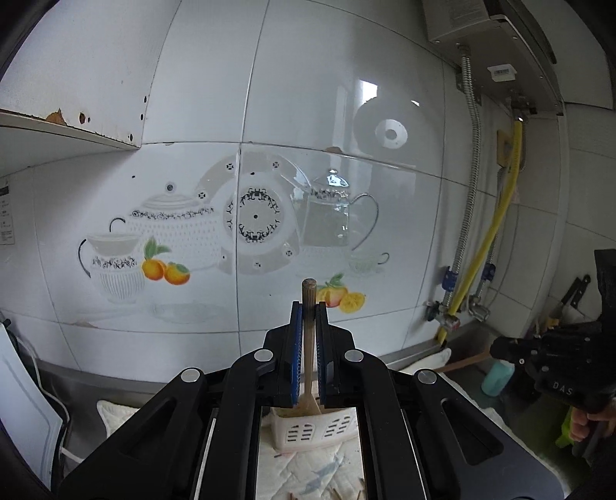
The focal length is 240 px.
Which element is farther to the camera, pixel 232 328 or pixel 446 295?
pixel 446 295

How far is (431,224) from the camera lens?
1.241 feet

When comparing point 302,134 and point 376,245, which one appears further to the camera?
point 376,245

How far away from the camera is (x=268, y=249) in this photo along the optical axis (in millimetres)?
294

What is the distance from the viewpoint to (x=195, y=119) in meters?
0.218

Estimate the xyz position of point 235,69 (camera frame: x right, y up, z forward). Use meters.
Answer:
(-0.089, 0.214, 0.212)

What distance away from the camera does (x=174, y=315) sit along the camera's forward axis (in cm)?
27.3

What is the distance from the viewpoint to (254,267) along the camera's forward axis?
0.966ft

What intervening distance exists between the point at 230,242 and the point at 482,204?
1.683ft

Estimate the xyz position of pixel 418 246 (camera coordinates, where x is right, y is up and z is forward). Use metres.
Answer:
(0.187, 0.003, 0.381)

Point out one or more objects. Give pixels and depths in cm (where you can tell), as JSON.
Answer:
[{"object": "wooden spatula", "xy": [308, 338]}, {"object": "wall tiles", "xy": [338, 96], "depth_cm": 26.4}]

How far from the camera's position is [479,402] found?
1.248 ft

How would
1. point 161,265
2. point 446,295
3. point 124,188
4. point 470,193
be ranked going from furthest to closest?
point 446,295
point 470,193
point 161,265
point 124,188

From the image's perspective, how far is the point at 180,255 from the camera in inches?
10.11

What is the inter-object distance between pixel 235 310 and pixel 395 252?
25.8 cm

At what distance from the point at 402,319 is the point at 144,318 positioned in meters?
0.442

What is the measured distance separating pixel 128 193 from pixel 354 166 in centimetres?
29.0

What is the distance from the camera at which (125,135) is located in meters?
0.157
